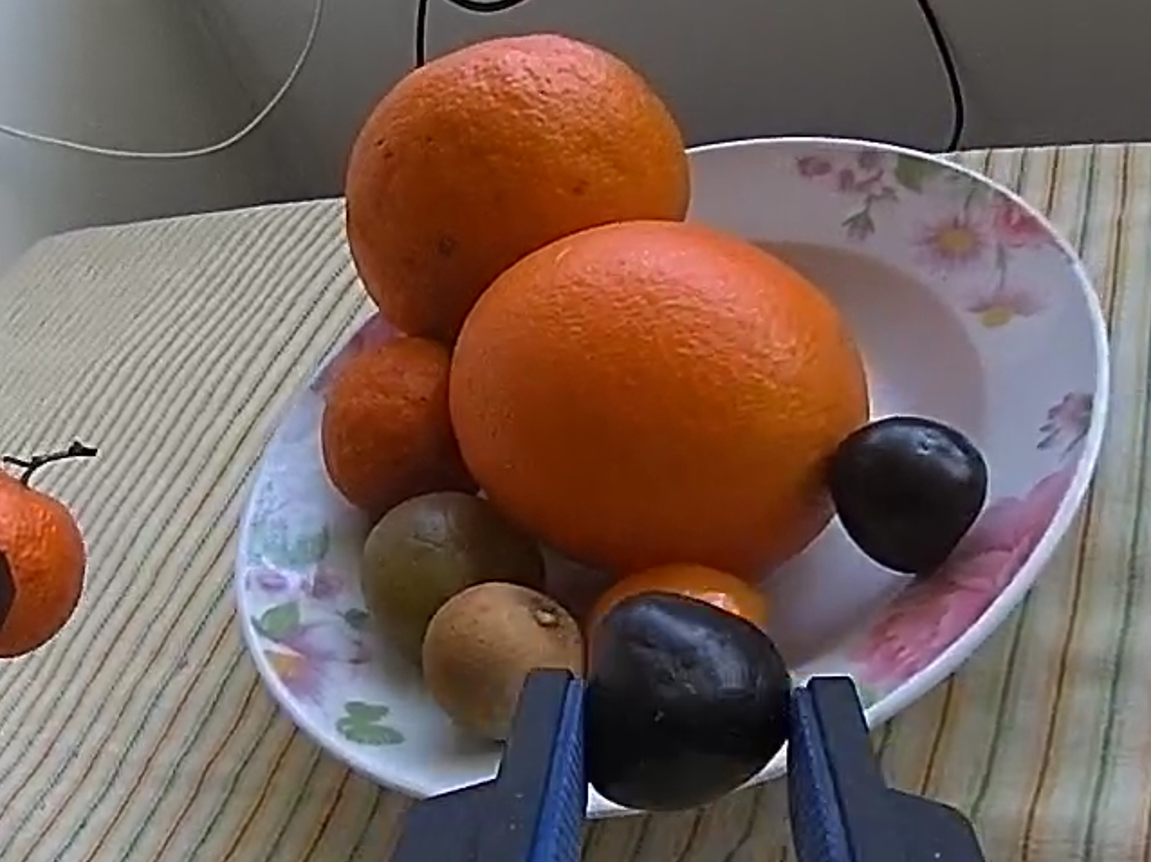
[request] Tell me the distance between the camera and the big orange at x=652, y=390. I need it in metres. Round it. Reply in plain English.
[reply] 0.17 metres or so.
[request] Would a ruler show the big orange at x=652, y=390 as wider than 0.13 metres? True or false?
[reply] false
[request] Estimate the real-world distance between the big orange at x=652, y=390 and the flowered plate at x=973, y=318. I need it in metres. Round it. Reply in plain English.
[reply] About 0.08 metres, straight-line.
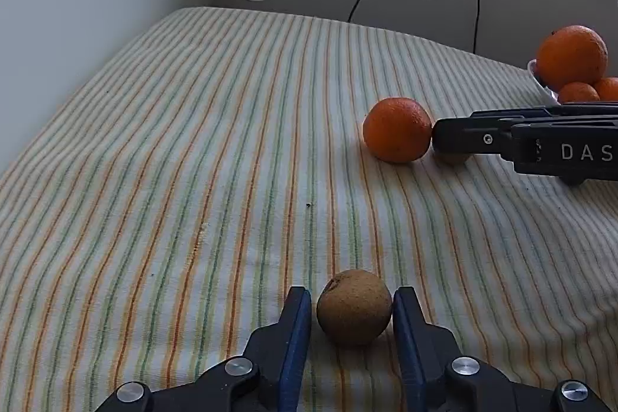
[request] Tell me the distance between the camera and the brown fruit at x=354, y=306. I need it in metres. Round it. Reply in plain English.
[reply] 0.11 metres or so.
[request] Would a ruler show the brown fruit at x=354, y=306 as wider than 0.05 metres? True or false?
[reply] false
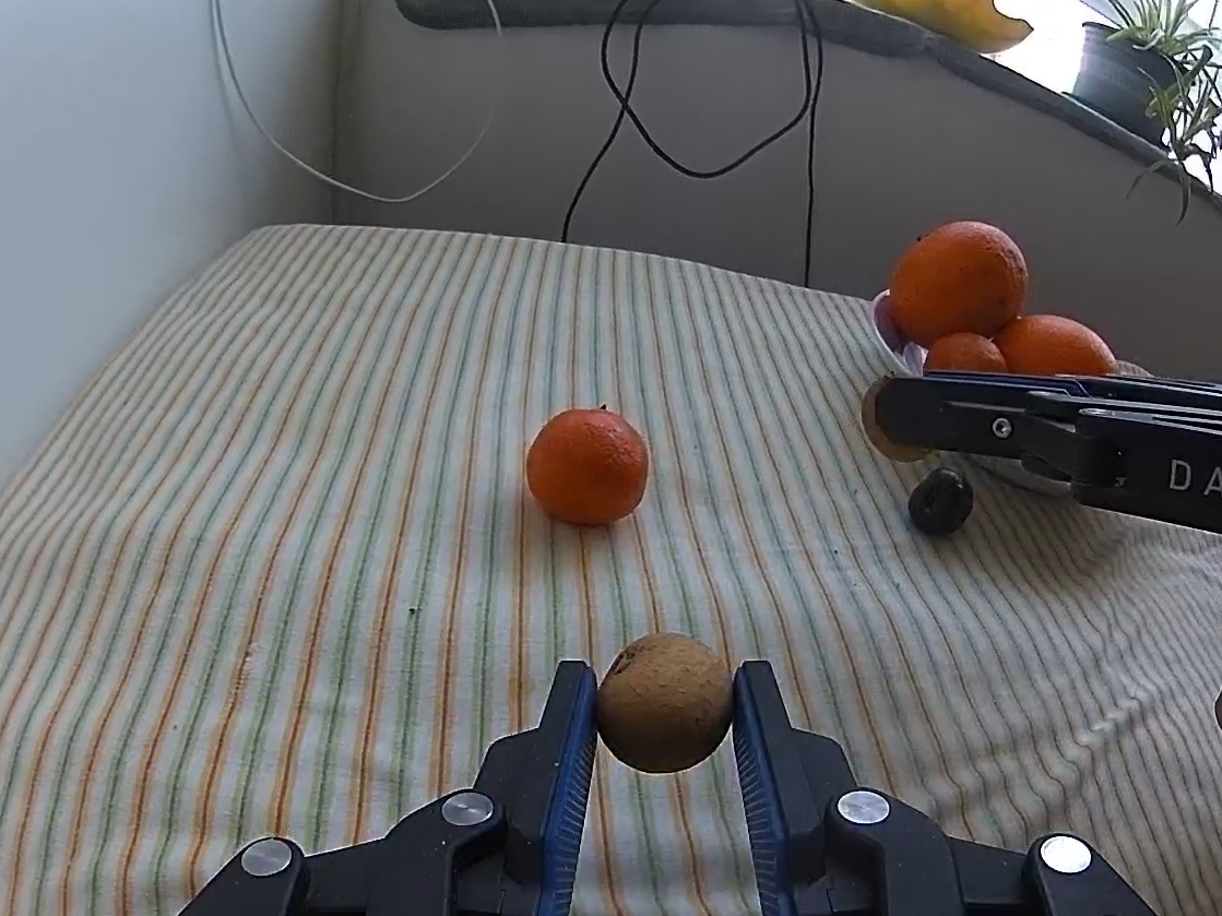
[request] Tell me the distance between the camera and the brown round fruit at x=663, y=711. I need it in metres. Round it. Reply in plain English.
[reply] 0.11 metres or so.
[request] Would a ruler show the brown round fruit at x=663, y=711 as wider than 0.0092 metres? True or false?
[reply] true
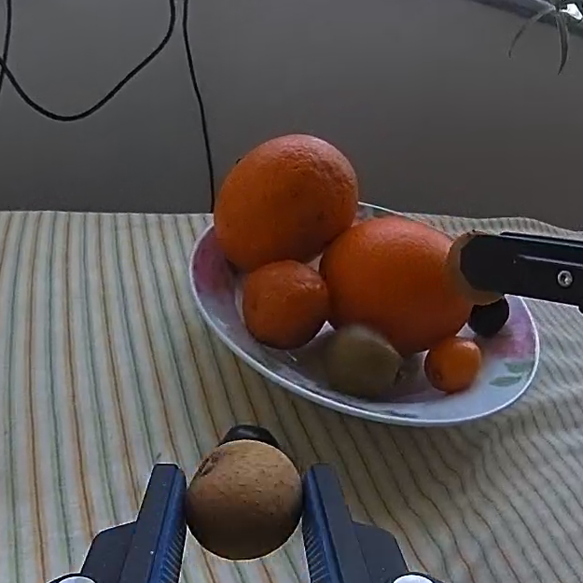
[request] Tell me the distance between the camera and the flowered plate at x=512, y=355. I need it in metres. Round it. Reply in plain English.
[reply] 0.26 metres or so.
